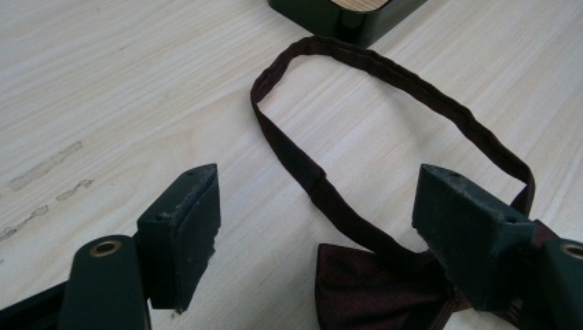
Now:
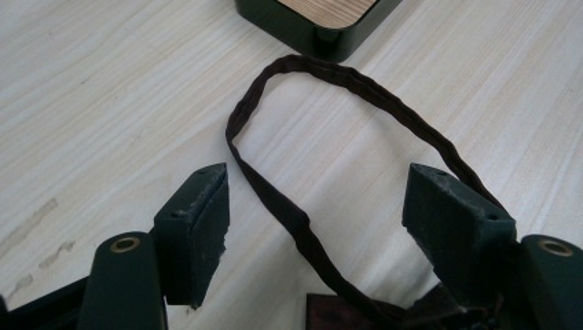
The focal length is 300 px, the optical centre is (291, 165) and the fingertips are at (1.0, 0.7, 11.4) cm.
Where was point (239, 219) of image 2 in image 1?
[256, 173]
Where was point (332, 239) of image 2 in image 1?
[346, 197]
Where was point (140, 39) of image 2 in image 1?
[178, 19]
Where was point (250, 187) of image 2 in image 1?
[269, 145]
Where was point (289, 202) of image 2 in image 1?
[306, 158]
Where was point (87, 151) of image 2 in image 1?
[117, 104]
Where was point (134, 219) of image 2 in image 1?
[152, 165]
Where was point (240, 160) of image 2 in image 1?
[263, 119]
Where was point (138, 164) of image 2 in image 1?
[163, 118]
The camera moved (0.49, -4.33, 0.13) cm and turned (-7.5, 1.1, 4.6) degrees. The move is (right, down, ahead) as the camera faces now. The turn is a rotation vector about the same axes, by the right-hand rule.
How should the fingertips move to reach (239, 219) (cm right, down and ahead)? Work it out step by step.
Match in image 1: (256, 173)
Lens distortion: small
With the camera's turn undone = (256, 173) rotated by (7.5, -1.1, -4.6) degrees = (249, 137)
Disparity in y = 137 - 219 = -82 px
Pixels from centre = 137 - 165 = -28 px
Depth = (focal length * move down - pixels from centre * move ahead) / disparity = (300 * (-4.33) - (-28) * 0.13) / (-82) = (-1299 - (-3.64)) / (-82) = -1295.36 / (-82) = 15.8 cm
Right of the camera = (x - centre x) * depth / focal length = (239 - 291) * 15.8 / 300 = -2.7 cm
Down from the camera = (y - centre y) * depth / focal length = (219 - 165) * 15.8 / 300 = 2.8 cm
From the fingertips = (right, down, depth) - fingertips = (-2.7, 2.8, 15.8) - (1.0, 0.7, 11.4) = (-3.7, 2.1, 4.4) cm
If I closed now, would that point be between the fingertips? no
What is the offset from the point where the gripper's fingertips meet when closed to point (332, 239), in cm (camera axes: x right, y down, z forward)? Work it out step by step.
Match in image 1: (346, 197)
Lens distortion: small
With the camera's turn undone = (346, 197) rotated by (7.5, -1.1, -4.6) degrees = (341, 153)
Disparity in y = 153 - 239 = -86 px
Pixels from centre = 153 - 165 = -12 px
Depth = (focal length * move down - pixels from centre * move ahead) / disparity = (300 * (-4.33) - (-12) * 0.13) / (-86) = (-1299 - (-1.56)) / (-86) = -1297.44 / (-86) = 15.1 cm
Right of the camera = (x - centre x) * depth / focal length = (332 - 291) * 15.1 / 300 = 2.1 cm
Down from the camera = (y - centre y) * depth / focal length = (239 - 165) * 15.1 / 300 = 3.7 cm
From the fingertips = (right, down, depth) - fingertips = (2.1, 3.7, 15.1) - (1.0, 0.7, 11.4) = (1.1, 3.0, 3.7) cm
If I closed now, would that point be between the fingertips? no
